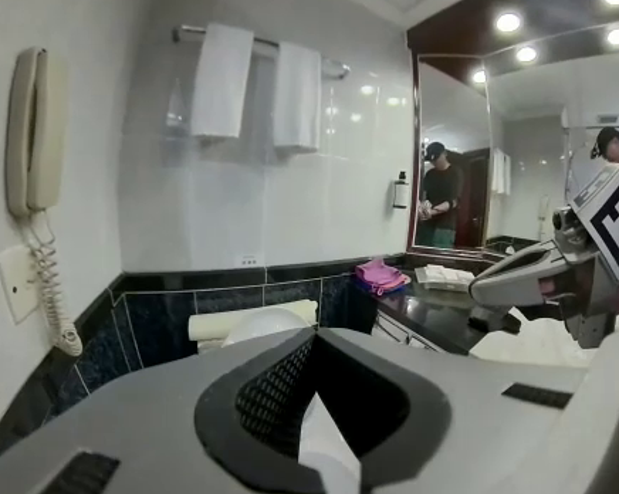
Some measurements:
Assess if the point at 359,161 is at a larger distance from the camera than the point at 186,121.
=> Yes.
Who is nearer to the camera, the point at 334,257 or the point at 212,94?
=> point at 212,94
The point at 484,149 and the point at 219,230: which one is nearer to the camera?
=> point at 219,230
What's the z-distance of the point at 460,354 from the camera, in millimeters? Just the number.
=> 466
